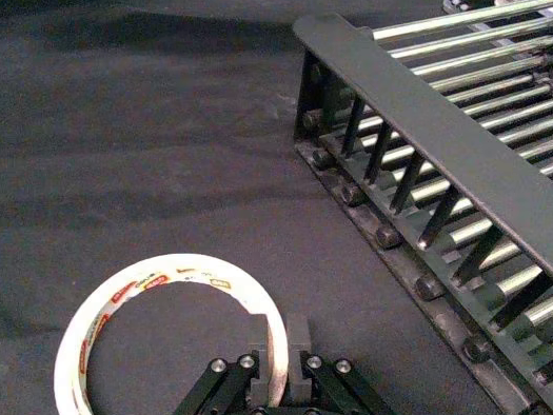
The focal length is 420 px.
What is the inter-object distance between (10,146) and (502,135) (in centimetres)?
31.5

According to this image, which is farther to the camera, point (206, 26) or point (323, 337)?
point (206, 26)

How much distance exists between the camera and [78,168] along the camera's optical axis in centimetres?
24.6

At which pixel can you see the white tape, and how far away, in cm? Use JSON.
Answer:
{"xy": [124, 293], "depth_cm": 18.7}

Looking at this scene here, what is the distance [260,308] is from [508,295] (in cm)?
11.1

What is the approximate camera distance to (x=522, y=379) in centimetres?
16.3

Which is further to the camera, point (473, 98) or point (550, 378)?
point (473, 98)

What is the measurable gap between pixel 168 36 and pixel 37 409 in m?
0.312

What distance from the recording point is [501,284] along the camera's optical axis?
191mm

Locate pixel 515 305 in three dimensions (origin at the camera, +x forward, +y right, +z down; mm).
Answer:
(158, 89, 37)

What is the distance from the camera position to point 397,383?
0.175m

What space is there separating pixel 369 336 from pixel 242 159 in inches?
5.13

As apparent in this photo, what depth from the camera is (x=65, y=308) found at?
186mm

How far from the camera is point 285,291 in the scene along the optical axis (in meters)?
0.200

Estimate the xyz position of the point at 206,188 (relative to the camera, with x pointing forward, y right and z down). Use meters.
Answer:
(0.242, -0.041, -0.011)

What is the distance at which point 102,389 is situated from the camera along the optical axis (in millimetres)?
164

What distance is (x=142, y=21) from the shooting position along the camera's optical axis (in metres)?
0.382

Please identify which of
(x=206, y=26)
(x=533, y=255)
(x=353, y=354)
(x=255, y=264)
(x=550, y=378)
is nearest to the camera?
(x=533, y=255)
